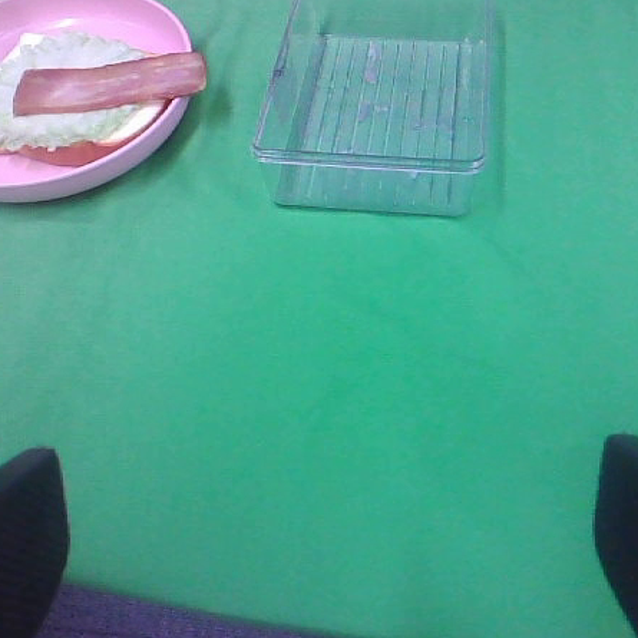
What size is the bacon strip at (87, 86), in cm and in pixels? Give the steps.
Actual span: about 11.6 cm
Endpoints: (14, 95), (205, 73)
Span in pixels = sqrt((205 - 14)^2 + (95 - 73)^2) = 192 px
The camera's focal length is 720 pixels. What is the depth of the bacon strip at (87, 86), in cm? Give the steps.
Distance from the camera = focal length * actual span / span in pixels = 720 * 11.6 / 192 = 43.5 cm
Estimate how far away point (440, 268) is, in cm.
39.5
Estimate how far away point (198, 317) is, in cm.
38.7
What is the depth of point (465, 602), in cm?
29.8
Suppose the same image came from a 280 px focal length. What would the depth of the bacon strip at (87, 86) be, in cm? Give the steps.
Distance from the camera = focal length * actual span / span in pixels = 280 * 11.6 / 192 = 16.9 cm
